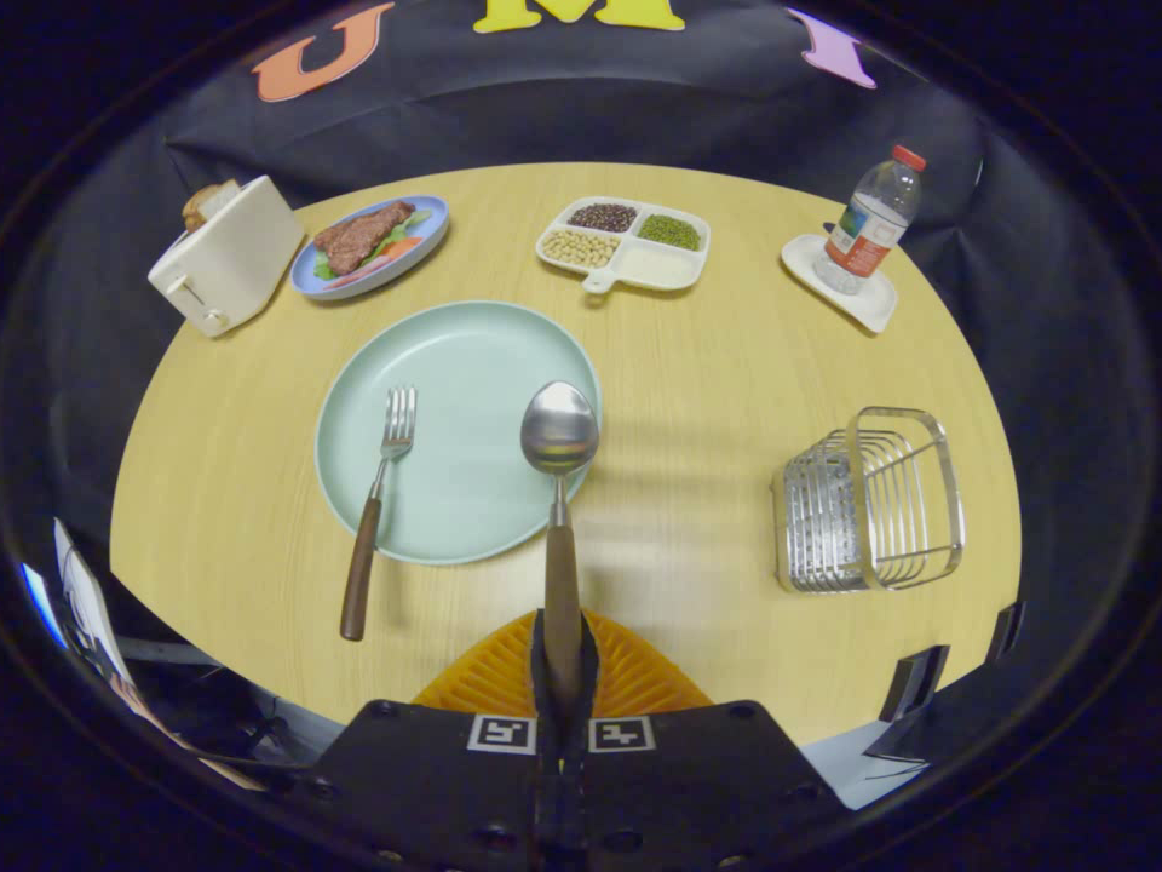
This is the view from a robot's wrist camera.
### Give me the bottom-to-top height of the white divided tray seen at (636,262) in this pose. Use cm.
2.2

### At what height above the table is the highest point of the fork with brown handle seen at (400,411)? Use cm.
6.3

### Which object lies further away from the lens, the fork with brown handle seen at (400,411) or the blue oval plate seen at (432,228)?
blue oval plate

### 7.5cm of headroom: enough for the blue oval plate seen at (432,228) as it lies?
Yes

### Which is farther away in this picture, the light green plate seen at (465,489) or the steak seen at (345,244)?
steak

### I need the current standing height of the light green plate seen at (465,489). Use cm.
2.1

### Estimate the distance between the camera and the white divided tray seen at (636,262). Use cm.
32.7

